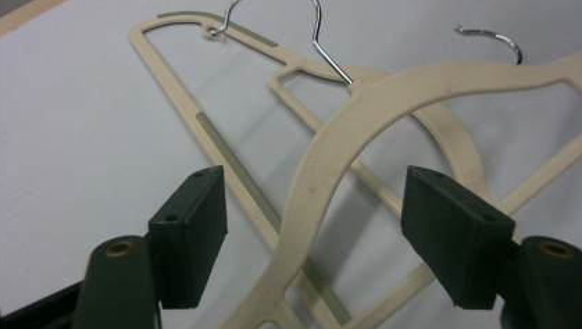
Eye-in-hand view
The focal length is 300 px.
> Is the spot at pixel <202, 260> less than 0.11 meters away from where the picture was taken?
Options: Yes | No
Yes
> I'm wondering how far the spot at pixel <71, 235> is from the spot at pixel <70, 142>.
Options: 0.025 meters | 0.042 meters | 0.070 meters
0.070 meters
> Could you check which is nearer to the camera, the spot at pixel <516, 289> or the spot at pixel <257, 243>?
Options: the spot at pixel <257, 243> | the spot at pixel <516, 289>
the spot at pixel <516, 289>
> What's the z-distance of the spot at pixel <70, 142> from the camera?
Options: 1.036 meters | 0.341 meters | 0.594 meters | 0.196 meters
0.196 meters
> The spot at pixel <71, 235> is how far from the camera?
Options: 0.238 meters | 0.158 meters
0.158 meters
> In this picture, how far from the camera is the spot at pixel <509, 297>?
Options: 0.063 meters | 0.031 meters
0.063 meters
> Let me know the depth of the spot at pixel <88, 125>.
Options: 0.202 meters | 0.139 meters | 0.096 meters
0.202 meters
